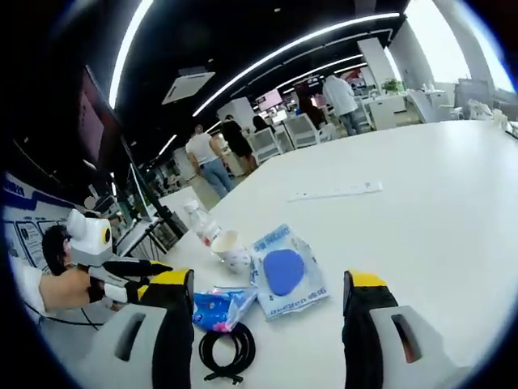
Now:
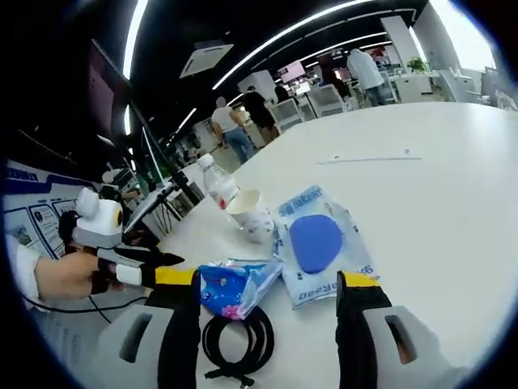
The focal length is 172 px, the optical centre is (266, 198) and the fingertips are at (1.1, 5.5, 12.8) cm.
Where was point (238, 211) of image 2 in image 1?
[221, 250]
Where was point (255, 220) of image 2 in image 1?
[235, 256]
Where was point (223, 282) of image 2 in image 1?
[212, 305]
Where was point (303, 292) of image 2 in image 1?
[273, 309]
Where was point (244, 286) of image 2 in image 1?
[228, 307]
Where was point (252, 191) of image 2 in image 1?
[231, 232]
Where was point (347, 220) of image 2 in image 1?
[308, 253]
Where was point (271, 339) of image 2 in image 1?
[253, 346]
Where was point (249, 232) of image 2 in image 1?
[230, 266]
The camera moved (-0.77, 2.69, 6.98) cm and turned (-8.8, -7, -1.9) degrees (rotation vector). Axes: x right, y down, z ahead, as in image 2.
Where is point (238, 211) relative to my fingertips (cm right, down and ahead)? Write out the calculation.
In image 1: (221, 250)
Lens distortion: small
Corrected for the turn = (221, 250) rotated by (8.8, 7, 1.9) degrees = (243, 220)
Shift in y = 220 - 211 = 9 px, too small to triangulate
Depth by eye ≈ 27.9 cm
Right of the camera ≈ -4.7 cm
Down from the camera ≈ 2.3 cm
From the fingertips = (right, down, depth) - fingertips = (-4.7, 2.3, 27.9) - (1.1, 5.5, 12.8) = (-5.8, -3.2, 15.1) cm
Would closing now pinch that exact spot? no
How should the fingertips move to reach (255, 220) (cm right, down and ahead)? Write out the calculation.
In image 1: (235, 256)
Lens distortion: small
Corrected for the turn = (235, 256) rotated by (8.8, 7, 1.9) degrees = (256, 227)
Shift in y = 227 - 220 = 7 px, too small to triangulate
Depth by eye ≈ 28.1 cm
Right of the camera ≈ -1.9 cm
Down from the camera ≈ 3.8 cm
From the fingertips = (right, down, depth) - fingertips = (-1.9, 3.8, 28.1) - (1.1, 5.5, 12.8) = (-3.0, -1.7, 15.3) cm
Would closing now pinch that exact spot? no
